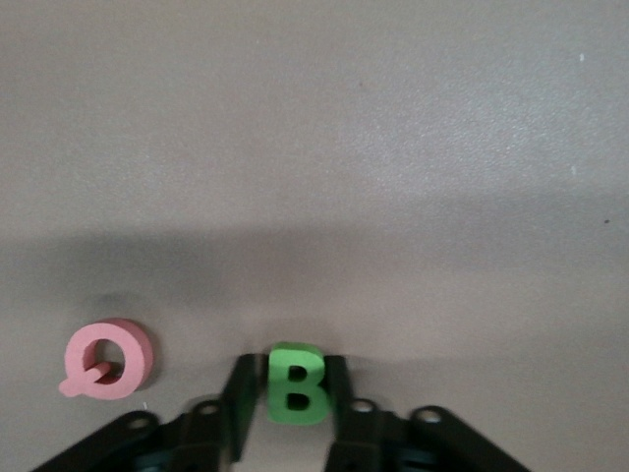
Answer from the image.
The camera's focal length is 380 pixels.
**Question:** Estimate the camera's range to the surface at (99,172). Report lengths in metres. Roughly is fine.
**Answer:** 0.15 m

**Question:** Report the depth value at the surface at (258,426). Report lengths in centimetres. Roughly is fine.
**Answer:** 16 cm

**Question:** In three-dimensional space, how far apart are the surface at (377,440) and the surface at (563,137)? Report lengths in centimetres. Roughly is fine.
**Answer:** 13 cm

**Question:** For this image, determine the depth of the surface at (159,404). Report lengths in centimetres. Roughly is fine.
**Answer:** 16 cm

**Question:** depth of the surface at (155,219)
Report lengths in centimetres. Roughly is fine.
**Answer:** 15 cm

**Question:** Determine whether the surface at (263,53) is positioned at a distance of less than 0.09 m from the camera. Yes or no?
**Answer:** No

